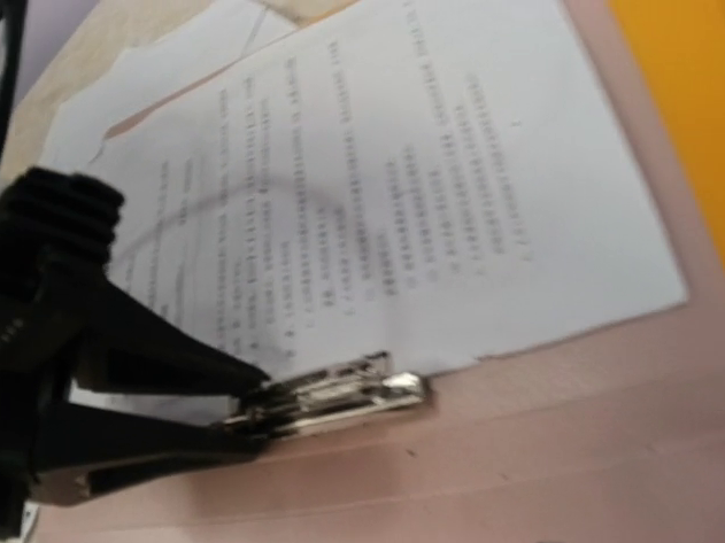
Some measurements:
which one is more distant pixel column 302, row 160 or pixel column 154, row 379
Use a full sentence.
Answer: Looking at pixel column 302, row 160 and pixel column 154, row 379, the one further back is pixel column 302, row 160.
I want to know how far pixel column 171, row 363 is from the camera. I need it in cm. Tell me briefly.
Answer: Pixel column 171, row 363 sits 20.2 cm from the camera.
camera to pixel column 301, row 354 distance pls
I need it in cm. Use a full sentence.
Answer: The distance between the lens and pixel column 301, row 354 is 22.7 cm.
farther from camera: pixel column 198, row 480 than pixel column 269, row 162?
Answer: no
